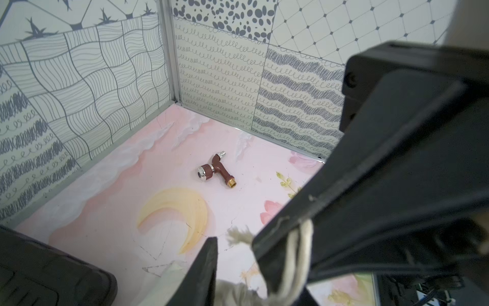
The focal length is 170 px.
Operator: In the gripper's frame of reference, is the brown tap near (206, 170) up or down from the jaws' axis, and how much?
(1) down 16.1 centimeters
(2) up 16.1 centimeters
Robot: 1
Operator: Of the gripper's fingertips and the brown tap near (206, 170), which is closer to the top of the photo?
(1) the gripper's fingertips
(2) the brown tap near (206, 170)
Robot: 2
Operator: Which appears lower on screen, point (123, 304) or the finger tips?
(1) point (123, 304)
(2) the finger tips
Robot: 1
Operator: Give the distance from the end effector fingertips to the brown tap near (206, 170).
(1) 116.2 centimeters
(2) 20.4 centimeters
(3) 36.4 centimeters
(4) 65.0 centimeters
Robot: 3
